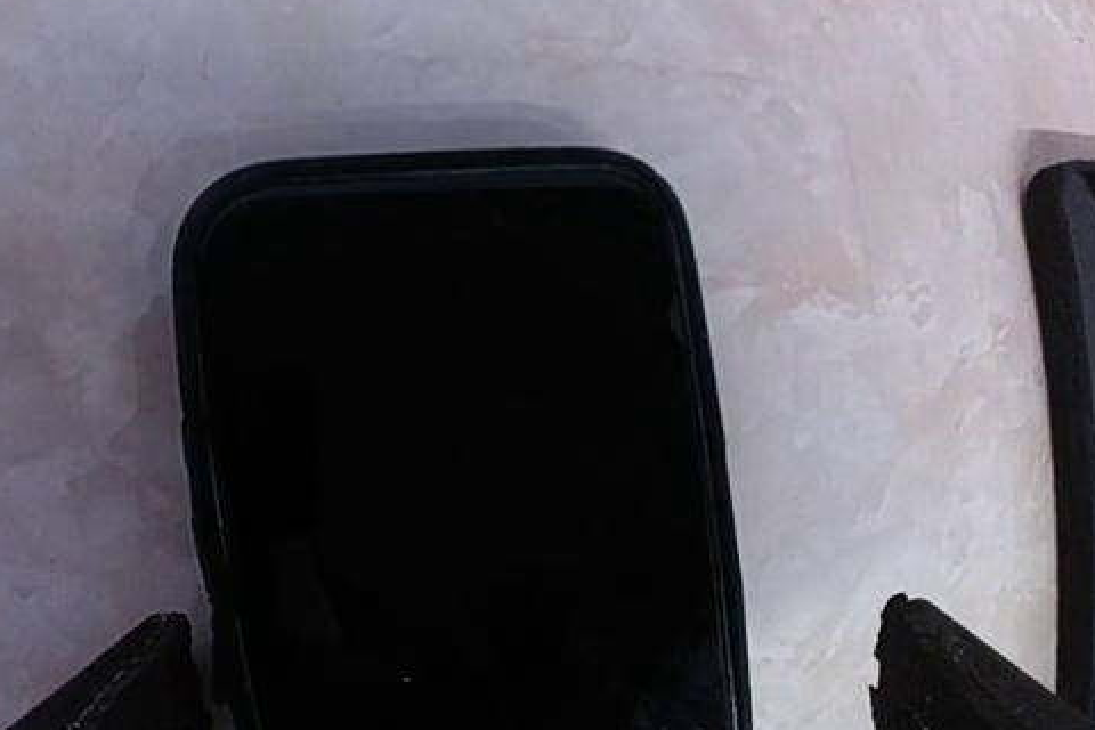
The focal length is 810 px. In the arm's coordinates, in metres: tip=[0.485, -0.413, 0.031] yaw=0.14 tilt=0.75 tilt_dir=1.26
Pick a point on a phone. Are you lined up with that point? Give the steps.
Phone: pixel (457, 427)
Going straight down, the gripper lands at: (519, 650)
Error right in the image ≈ -0.008 m
Error up in the image ≈ 0.030 m
Image right, in the arm's axes = (cos(yaw), sin(yaw)) = (cos(0.14), sin(0.14)) = (0.990, 0.140)
Image up, in the arm's axes = (-sin(yaw), cos(yaw)) = (-0.140, 0.990)
Move = error right * image right + error up * image up = -0.008 * (0.990, 0.140) + 0.030 * (-0.140, 0.990) = (-0.012, 0.029) m
Goal = tip + move = (0.485, -0.413) + (-0.012, 0.029) = (0.473, -0.384) m
Length of the move = sqrt((-0.012)^2 + 0.029^2) = 0.031 m
Lined up (within 0.02 m)? 0.031 >= 0.02, so no
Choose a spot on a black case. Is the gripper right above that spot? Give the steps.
Black case: pixel (512, 169)
Going straight down, the gripper lands at: (519, 650)
Error right in the image ≈ 0.000 m
Error up in the image ≈ 0.066 m
Image right, in the arm's axes = (cos(yaw), sin(yaw)) = (cos(0.14), sin(0.14)) = (0.990, 0.140)
Image up, in the arm's axes = (-sin(yaw), cos(yaw)) = (-0.140, 0.990)
Move = error right * image right + error up * image up = 0.000 * (0.990, 0.140) + 0.066 * (-0.140, 0.990) = (-0.009, 0.065) m
Goal = tip + move = (0.485, -0.413) + (-0.009, 0.065) = (0.476, -0.348) m
Length of the move = sqrt((-0.009)^2 + 0.065^2) = 0.066 m
Lined up (within 0.02 m)? 0.066 >= 0.02, so no
